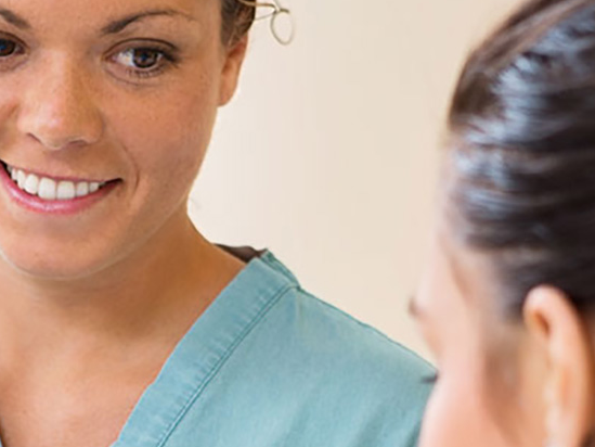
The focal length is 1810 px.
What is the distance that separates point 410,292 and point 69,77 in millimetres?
1583

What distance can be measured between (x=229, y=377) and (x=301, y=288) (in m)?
0.11

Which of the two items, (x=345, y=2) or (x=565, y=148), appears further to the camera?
(x=345, y=2)

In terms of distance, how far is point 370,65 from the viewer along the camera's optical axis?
2625mm

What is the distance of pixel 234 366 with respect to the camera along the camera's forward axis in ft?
4.17

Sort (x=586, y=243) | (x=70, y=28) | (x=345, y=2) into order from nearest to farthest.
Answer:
1. (x=586, y=243)
2. (x=70, y=28)
3. (x=345, y=2)

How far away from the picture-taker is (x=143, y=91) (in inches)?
45.6

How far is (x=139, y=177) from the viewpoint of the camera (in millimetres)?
1176

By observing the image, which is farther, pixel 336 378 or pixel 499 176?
pixel 336 378

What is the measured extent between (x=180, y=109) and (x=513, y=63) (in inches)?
17.0

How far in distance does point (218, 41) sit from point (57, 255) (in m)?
0.18

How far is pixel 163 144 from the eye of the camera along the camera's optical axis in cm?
117

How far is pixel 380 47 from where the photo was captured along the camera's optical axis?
8.62 feet

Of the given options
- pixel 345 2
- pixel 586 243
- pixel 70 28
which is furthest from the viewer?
pixel 345 2

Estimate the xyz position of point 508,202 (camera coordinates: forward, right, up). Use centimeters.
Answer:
(75, 9, 1)

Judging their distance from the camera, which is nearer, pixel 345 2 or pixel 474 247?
pixel 474 247

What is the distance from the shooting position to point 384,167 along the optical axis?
8.71 ft

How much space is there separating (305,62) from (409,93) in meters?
0.17

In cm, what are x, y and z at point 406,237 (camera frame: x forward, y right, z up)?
(266, 16, -2)

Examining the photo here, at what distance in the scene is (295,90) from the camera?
8.54 ft

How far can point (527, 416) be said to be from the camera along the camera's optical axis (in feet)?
2.57

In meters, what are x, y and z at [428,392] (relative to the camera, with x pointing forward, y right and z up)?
(1.24, 0.09, -0.12)

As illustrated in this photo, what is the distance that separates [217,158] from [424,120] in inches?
12.2
